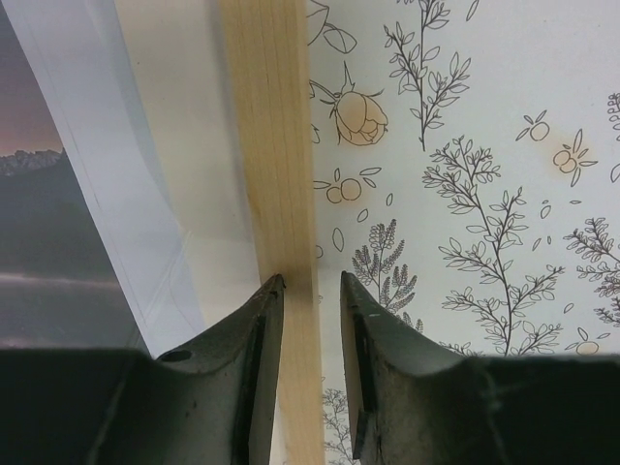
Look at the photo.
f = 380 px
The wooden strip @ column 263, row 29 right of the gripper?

no

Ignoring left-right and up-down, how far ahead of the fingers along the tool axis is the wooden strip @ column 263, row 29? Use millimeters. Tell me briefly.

35 mm along the approach axis.

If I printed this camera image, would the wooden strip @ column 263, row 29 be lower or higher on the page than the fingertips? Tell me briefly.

The wooden strip @ column 263, row 29 is higher in the camera image.

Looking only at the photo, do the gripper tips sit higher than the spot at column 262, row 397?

Yes.

